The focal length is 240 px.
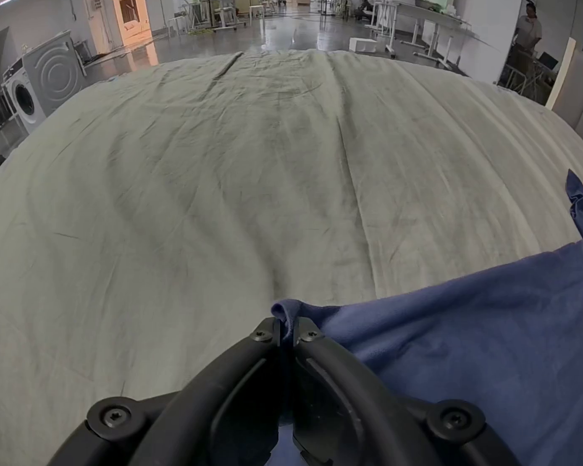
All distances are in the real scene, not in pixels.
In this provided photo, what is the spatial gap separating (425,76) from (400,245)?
548 millimetres

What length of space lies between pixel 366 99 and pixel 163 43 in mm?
5498

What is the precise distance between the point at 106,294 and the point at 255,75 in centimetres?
45.4

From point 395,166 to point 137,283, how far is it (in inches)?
10.65

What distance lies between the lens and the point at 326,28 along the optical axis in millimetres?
3305

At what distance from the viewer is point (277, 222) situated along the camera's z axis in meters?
0.19

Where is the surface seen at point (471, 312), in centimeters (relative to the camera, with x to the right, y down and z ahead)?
(13.1, 6.1, 13.8)

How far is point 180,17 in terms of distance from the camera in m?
3.58

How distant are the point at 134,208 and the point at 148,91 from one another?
384mm

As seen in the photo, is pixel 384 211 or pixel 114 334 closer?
pixel 114 334

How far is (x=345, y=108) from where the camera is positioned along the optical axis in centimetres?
31.4

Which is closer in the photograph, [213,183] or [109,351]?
[109,351]

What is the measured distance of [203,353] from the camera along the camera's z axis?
0.443ft

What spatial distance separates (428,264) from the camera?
170mm

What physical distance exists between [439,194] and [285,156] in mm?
167

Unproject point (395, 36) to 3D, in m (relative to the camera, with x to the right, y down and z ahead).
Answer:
(1.977, -3.626, 3.169)

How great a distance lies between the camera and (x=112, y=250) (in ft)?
0.58

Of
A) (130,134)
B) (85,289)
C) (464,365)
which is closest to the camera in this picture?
(464,365)

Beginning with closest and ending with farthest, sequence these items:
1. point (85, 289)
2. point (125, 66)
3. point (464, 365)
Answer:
point (464, 365), point (85, 289), point (125, 66)

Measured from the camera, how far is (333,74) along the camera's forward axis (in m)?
0.40

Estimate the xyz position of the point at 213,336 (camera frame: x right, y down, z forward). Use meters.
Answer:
(-0.050, 0.068, 0.142)

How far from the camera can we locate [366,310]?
0.450 ft
